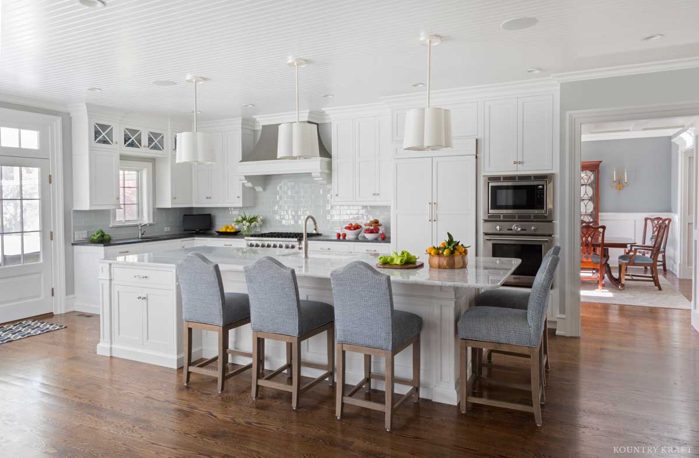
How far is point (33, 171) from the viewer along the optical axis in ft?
19.0

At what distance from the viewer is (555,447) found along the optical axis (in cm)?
268

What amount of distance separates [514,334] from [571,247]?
7.55ft

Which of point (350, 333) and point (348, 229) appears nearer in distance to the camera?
point (350, 333)

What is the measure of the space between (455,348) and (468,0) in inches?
86.8

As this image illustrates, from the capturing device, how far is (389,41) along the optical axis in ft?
12.5

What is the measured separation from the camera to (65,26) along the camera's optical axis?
3457mm

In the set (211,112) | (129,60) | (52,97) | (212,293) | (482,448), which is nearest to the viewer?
(482,448)

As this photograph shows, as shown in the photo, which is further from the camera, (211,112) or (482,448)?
(211,112)

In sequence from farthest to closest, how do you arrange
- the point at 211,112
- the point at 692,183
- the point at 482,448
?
the point at 692,183, the point at 211,112, the point at 482,448

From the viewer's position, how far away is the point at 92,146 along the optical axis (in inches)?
240

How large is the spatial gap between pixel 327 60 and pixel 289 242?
2740 mm

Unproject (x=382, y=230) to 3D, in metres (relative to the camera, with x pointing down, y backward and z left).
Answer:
(0.02, -6.54, -0.43)

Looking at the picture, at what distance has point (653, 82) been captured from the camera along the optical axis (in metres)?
4.52

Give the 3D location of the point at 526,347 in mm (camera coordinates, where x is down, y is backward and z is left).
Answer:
(698, -2949, -1043)

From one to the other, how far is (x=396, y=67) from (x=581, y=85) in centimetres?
180

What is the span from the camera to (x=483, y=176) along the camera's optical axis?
17.3ft

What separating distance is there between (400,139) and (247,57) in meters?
2.08

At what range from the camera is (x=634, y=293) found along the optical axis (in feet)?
23.0

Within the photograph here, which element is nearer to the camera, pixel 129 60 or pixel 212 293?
pixel 212 293

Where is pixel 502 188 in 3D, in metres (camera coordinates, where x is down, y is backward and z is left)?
(-0.42, -5.15, -1.58)

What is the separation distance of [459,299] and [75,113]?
5281 mm

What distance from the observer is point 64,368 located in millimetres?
4043
